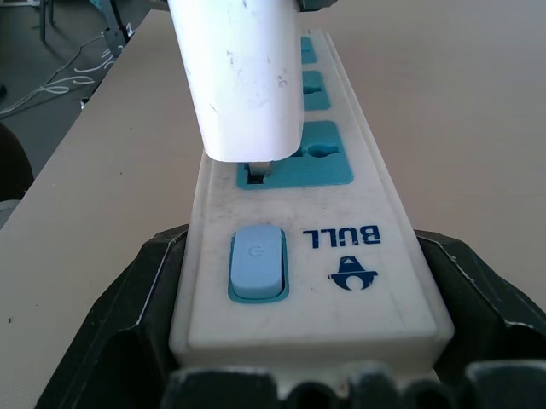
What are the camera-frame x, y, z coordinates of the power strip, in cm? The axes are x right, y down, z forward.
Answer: (1.9, 2.0, 6.8)
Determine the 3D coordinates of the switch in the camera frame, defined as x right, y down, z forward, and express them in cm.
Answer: (-0.3, 1.2, 7.5)
